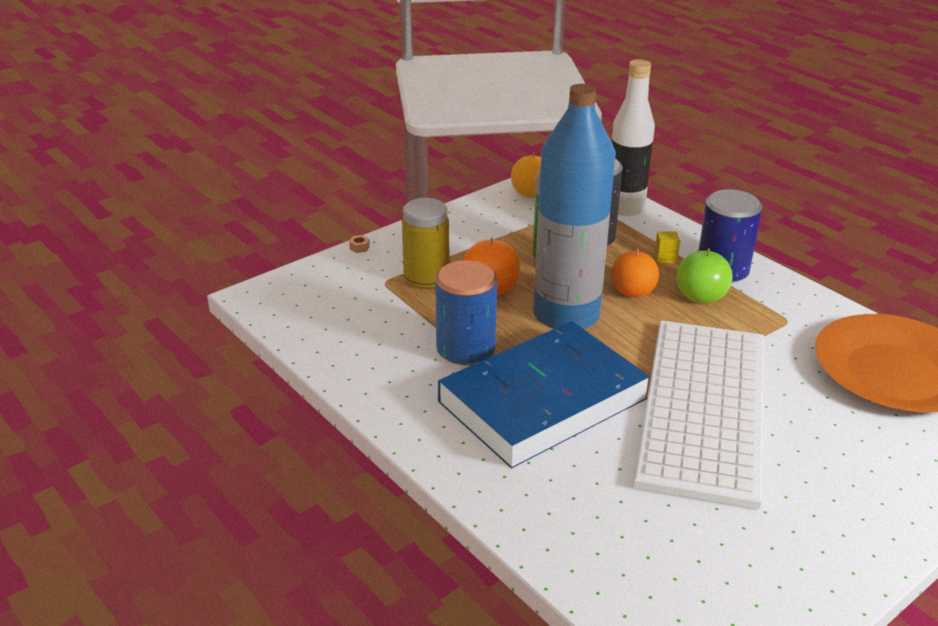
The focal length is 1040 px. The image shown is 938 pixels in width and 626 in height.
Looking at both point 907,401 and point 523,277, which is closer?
point 907,401

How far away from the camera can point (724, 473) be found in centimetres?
109.4

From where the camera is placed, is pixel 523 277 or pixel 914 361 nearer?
pixel 914 361

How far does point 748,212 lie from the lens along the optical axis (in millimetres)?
1366

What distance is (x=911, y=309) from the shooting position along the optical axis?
8.206 feet

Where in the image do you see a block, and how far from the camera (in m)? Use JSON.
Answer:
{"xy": [667, 247], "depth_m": 1.453}

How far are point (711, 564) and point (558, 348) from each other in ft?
1.10

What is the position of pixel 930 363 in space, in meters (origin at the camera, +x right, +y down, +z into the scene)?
(0.566, 0.063, 1.274)

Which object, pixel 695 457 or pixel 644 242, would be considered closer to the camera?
pixel 695 457

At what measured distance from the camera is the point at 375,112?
11.250ft

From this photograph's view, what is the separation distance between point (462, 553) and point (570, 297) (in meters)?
0.73

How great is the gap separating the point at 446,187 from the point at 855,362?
1857 millimetres

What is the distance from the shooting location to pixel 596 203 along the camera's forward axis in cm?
123.3

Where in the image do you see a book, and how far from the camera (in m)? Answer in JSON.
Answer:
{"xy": [541, 392], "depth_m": 1.177}

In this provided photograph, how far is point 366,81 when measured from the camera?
364.4 cm

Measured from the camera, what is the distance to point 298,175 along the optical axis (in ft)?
10.03

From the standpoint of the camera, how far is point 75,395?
2215mm

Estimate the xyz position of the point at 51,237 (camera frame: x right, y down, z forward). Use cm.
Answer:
(-110.7, -19.9, 275.3)

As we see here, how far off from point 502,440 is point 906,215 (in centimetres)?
216.0
